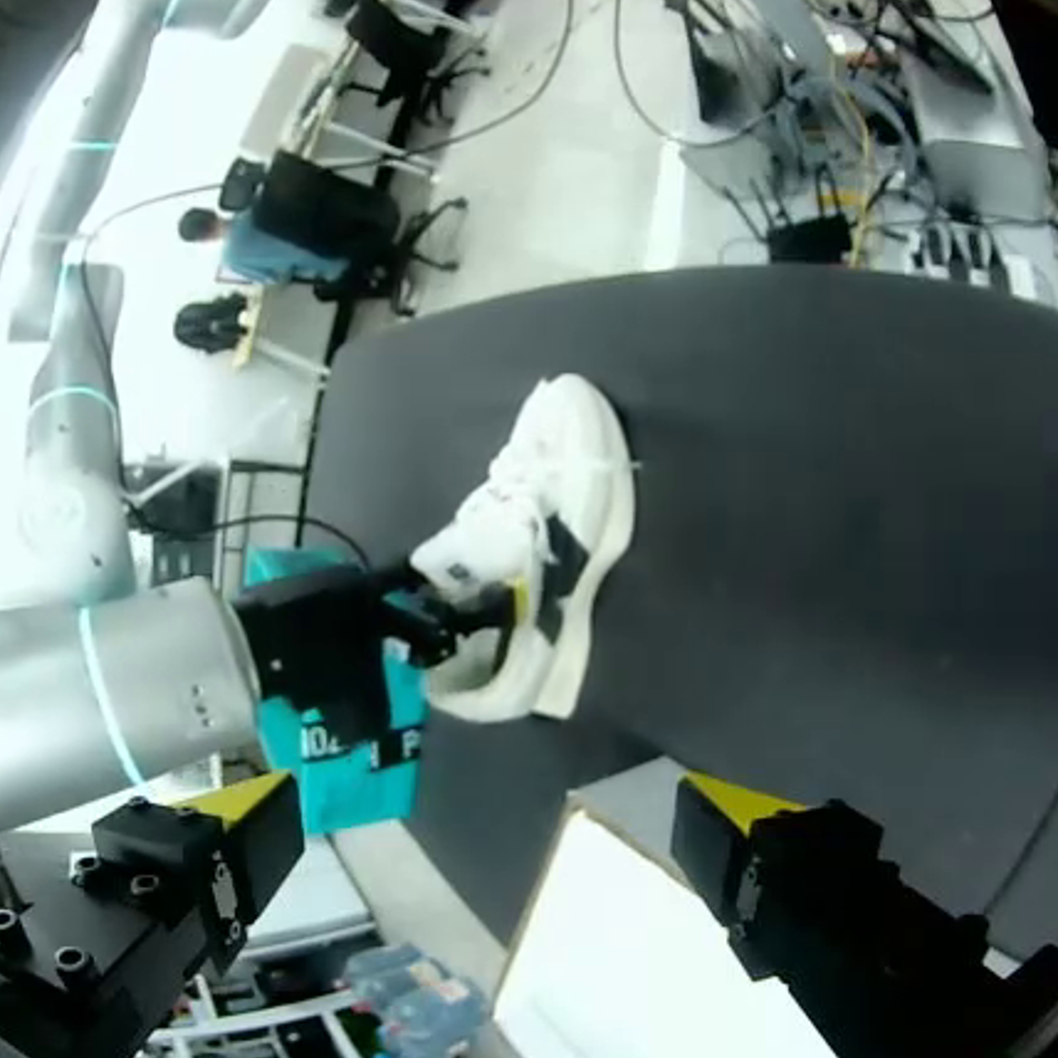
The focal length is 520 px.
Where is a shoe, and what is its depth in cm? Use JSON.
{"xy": [547, 527], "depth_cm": 38.3}
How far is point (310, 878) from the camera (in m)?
2.825
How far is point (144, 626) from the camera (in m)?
0.212
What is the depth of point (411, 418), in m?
0.687
